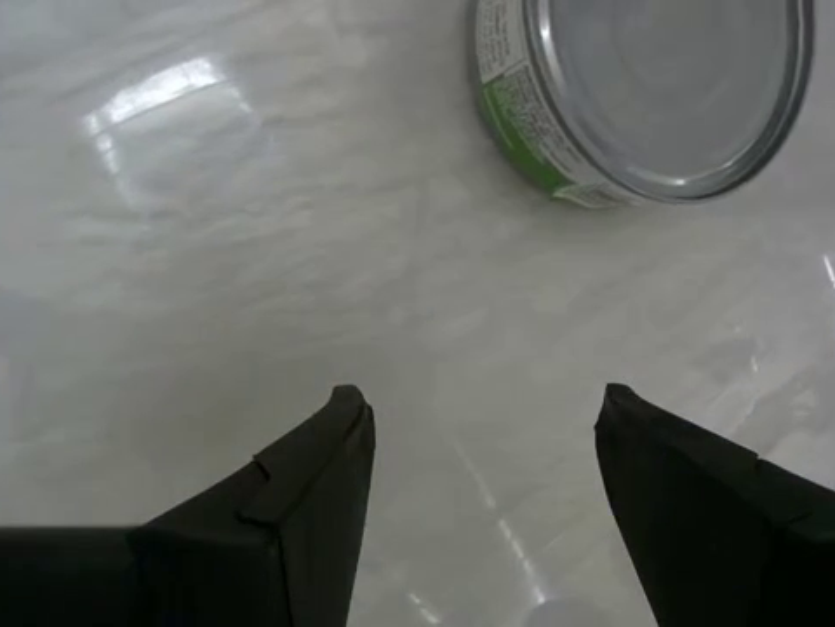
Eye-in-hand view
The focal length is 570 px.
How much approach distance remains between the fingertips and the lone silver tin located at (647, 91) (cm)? 5.1 cm forward.
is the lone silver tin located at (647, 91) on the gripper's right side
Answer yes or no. Yes.
